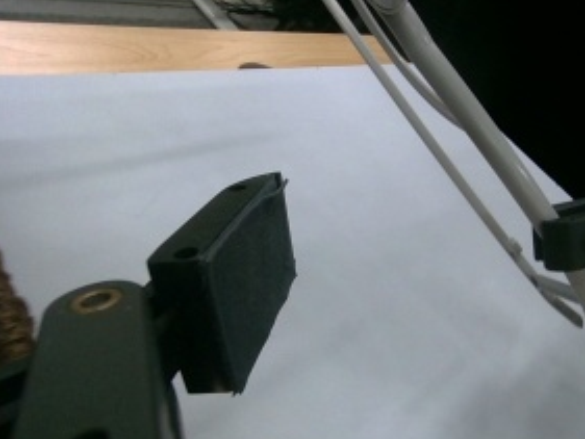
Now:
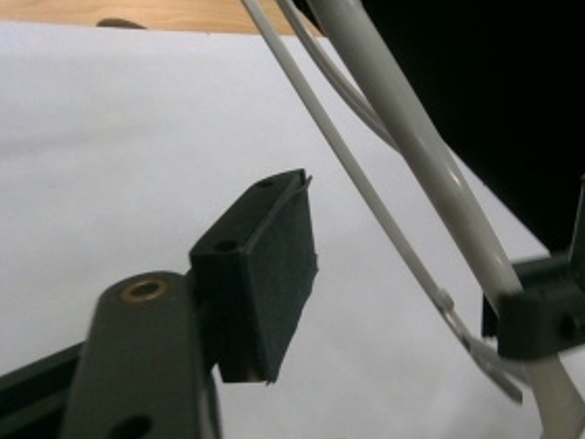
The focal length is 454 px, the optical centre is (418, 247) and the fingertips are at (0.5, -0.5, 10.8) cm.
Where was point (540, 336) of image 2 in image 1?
[574, 251]
